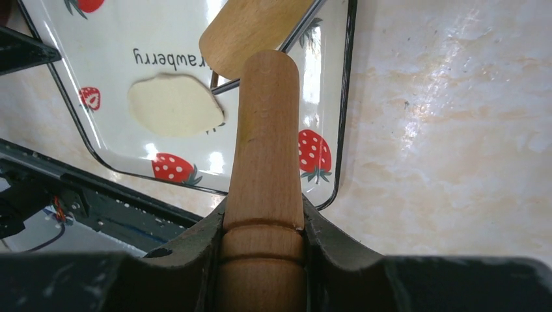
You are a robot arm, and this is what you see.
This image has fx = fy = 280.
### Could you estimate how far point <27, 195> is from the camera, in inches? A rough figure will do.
19

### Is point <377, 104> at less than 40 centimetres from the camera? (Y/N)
Y.

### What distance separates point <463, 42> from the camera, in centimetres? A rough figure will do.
20

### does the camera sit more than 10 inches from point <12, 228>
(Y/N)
Y.

